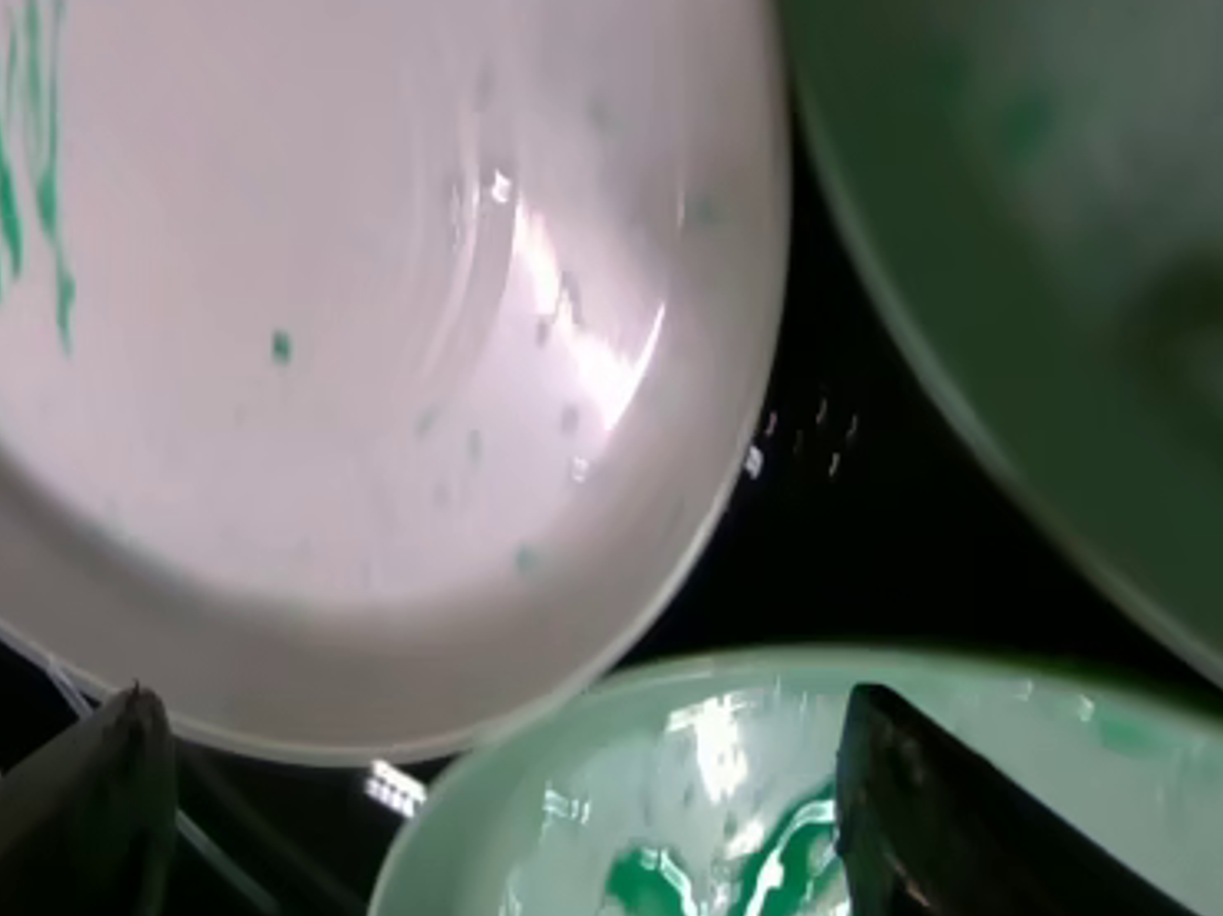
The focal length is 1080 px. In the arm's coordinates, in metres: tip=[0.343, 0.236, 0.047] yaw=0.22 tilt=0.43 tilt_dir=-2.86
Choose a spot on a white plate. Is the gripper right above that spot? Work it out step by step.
White plate: pixel (246, 276)
Going straight down, the gripper lands at: (623, 557)
Offset right in the picture ≈ -0.061 m
Offset up in the picture ≈ 0.021 m
Picture right, in the arm's axes = (cos(yaw), sin(yaw)) = (cos(0.22), sin(0.22)) = (0.976, 0.218)
Picture up, in the arm's axes = (-sin(yaw), cos(yaw)) = (-0.218, 0.976)
Move = offset right × picture right + offset up × picture up = -0.061 × (0.976, 0.218) + 0.021 × (-0.218, 0.976) = (-0.064, 0.007) m
Target = tip + move = (0.343, 0.236) + (-0.064, 0.007) = (0.279, 0.243) m
Distance to move = √((-0.064)² + 0.007²) = 0.064 m
Lined up (within 0.02 m)? 0.064 ≥ 0.02, so no
